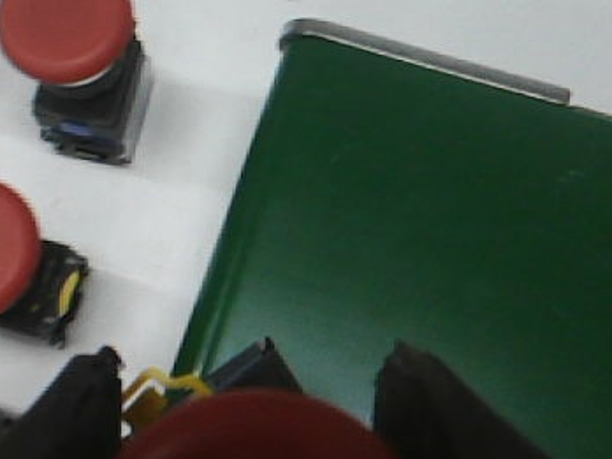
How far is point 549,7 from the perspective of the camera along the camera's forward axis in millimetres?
327

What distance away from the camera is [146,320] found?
0.288 metres

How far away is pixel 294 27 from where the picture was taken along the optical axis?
245 millimetres

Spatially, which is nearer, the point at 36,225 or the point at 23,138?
the point at 36,225

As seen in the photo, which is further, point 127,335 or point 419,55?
point 127,335

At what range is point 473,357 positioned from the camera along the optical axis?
22.1cm

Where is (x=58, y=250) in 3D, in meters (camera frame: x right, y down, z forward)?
(-0.073, 0.006, 0.251)

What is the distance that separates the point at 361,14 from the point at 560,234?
13.1cm

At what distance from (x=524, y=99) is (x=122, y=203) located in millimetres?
139

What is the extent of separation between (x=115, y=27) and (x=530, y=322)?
13.5 centimetres

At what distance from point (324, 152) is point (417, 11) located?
0.378 ft

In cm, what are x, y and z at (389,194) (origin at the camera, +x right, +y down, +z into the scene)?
(2.2, -0.9, 23.1)

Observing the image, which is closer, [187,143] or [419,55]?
[419,55]

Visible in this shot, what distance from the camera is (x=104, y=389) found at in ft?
0.375

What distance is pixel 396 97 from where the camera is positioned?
238 mm

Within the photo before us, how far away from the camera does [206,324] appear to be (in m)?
0.221

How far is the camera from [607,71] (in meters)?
0.321

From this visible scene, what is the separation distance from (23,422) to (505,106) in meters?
0.174

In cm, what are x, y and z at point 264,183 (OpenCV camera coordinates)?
(-1.1, -1.2, 23.2)

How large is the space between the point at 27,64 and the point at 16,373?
0.352 feet

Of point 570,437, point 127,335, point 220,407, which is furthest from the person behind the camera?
point 127,335

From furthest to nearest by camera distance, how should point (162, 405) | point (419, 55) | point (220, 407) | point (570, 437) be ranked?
1. point (419, 55)
2. point (570, 437)
3. point (162, 405)
4. point (220, 407)

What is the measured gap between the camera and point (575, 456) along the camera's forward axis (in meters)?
0.217
